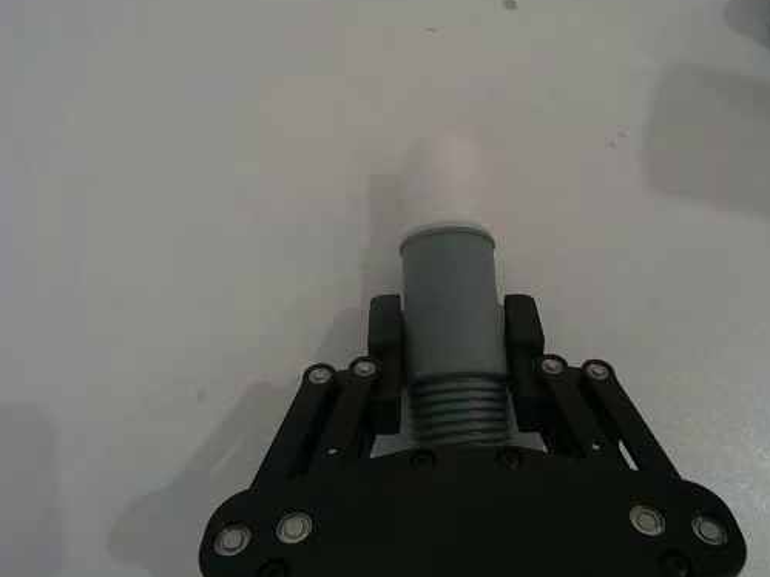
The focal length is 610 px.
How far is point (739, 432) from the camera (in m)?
0.148
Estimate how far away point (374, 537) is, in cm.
9.0
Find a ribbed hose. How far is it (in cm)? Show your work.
Pixel: (454, 409)
Opposite edges: (413, 412), (508, 410)
Size in the image = sqrt((508 - 413)**2 + (412 - 410)**2) = 95 px
Real size ~ 2.3 cm
Distance = focal length * real size / size in the image = 610 * 2.3 / 95 = 14.8 cm
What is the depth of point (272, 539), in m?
0.090
